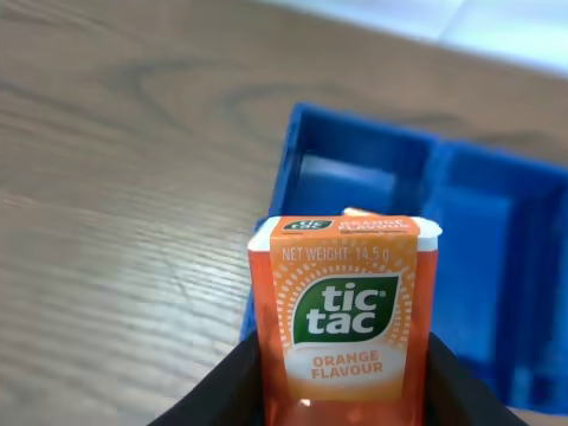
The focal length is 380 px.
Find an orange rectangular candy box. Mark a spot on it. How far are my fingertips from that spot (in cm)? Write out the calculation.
Where the fingertips would meet: pixel (337, 355), depth ≈ 9.7 cm
Orange rectangular candy box: pixel (342, 266), depth ≈ 7.4 cm
Forward = object depth − fingertip depth = 7.4 − 9.7 = -2.3 cm
Right of the fingertips ≈ 0.1 cm
Down from the fingertips ≈ -2.6 cm
Total distance = √(forward² + right² + down²) = √((-2.3)² + 0.1² + (-2.6)²) = 3.5 cm
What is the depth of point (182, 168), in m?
0.315
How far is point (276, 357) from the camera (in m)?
0.080
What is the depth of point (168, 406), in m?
0.285
